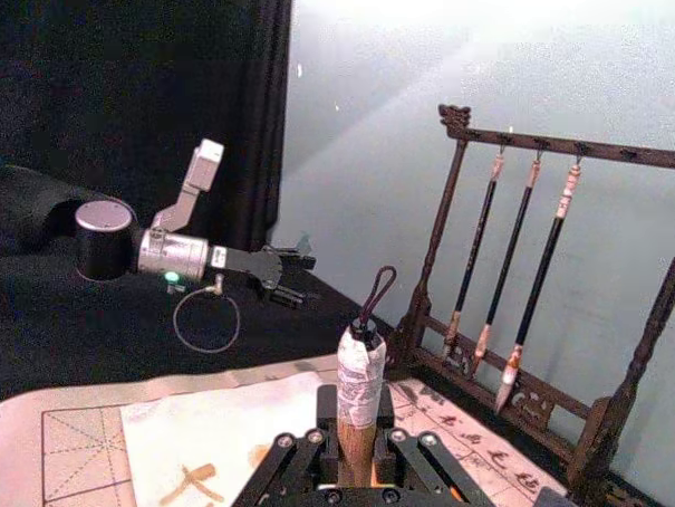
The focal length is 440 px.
**Question:** Length of the straight line joining the surface at <588, 57> and the surface at <489, 101>? A rough figure will do.
**Answer:** 14 centimeters.

**Question:** Length of the straight line joining the surface at <148, 199> and the surface at <146, 439>? A rough figure will do.
**Answer:** 72 centimeters.

**Question:** Length of the straight line joining the surface at <626, 438> and the surface at <26, 182>? A rough figure will do.
**Answer:** 75 centimeters.

